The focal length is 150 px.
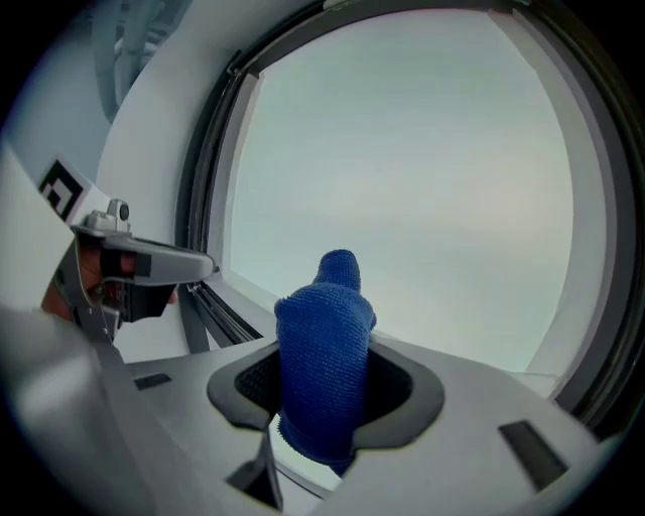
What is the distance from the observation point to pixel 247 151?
33.5cm

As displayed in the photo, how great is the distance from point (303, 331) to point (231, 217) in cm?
42.5

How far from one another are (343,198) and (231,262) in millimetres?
354

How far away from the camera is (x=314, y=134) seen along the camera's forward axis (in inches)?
8.95

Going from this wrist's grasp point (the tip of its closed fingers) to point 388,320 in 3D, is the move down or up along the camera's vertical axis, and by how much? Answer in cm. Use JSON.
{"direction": "down", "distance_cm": 3.4}

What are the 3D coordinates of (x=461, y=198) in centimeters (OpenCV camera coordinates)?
(15.7, -6.9, 13.4)

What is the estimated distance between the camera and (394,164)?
16.9 centimetres

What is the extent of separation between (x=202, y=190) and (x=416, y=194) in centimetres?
49.3

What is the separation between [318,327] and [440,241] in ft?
0.548

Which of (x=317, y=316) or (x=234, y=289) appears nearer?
(x=317, y=316)

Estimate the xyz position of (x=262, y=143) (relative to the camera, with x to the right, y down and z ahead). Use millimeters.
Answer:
(-150, -277, 304)

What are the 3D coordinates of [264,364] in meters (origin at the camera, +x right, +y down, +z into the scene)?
(-0.031, 0.055, 0.066)

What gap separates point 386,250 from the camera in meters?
0.188

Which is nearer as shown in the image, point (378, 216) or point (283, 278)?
point (378, 216)

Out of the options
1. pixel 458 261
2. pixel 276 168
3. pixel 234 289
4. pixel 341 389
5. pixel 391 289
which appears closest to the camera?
pixel 341 389

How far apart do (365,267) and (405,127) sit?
0.202 m

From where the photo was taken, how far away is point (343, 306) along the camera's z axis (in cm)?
7.9

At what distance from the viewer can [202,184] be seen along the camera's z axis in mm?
329

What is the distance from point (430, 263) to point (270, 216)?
0.291 metres

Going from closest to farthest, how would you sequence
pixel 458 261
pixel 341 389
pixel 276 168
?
pixel 341 389, pixel 458 261, pixel 276 168

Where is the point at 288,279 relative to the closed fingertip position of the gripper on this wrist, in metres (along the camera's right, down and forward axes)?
(-0.061, -0.012, 0.177)

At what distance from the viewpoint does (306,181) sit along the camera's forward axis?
24.5cm

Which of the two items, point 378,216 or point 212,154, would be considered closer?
point 378,216

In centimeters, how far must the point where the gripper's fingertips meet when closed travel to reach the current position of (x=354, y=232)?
14.5

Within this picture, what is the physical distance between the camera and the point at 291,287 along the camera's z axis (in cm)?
28.0

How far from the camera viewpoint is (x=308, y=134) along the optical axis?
0.234 meters

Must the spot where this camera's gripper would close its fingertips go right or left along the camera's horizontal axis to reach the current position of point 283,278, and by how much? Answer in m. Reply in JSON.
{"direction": "left", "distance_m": 0.072}
